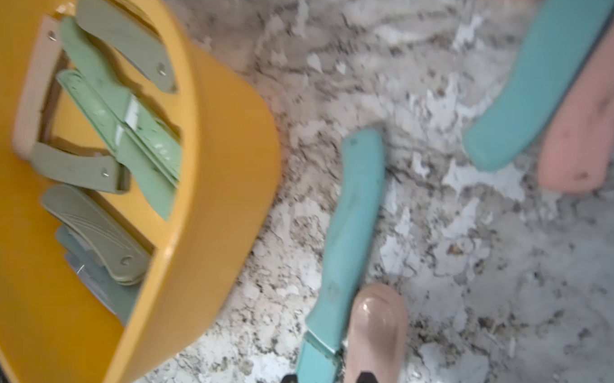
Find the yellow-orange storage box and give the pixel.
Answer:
[212,138]

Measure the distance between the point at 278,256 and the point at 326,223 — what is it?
0.03 meters

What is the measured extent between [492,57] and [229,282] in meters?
0.14

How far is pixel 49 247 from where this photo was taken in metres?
0.19

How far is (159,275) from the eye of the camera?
0.09 meters

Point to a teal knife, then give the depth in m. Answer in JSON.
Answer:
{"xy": [353, 212], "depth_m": 0.119}

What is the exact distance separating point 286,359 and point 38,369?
112mm

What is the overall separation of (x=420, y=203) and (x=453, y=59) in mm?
50

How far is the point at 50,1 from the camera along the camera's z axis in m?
0.20

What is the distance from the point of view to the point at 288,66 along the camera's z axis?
146mm

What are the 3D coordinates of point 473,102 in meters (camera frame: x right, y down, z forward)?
(0.060, -0.030, 0.110)

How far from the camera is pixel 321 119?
0.451 feet

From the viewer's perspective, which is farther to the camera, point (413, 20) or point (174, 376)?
point (174, 376)

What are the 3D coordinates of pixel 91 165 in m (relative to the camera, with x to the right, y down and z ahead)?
(-0.132, -0.014, 0.194)

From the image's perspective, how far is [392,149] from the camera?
12.3 cm

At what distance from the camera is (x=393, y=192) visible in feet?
0.40

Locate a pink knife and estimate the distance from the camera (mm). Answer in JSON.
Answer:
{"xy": [377, 326], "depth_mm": 112}

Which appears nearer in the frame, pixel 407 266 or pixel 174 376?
pixel 407 266

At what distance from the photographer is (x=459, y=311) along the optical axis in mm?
109

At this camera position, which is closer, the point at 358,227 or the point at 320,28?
the point at 358,227
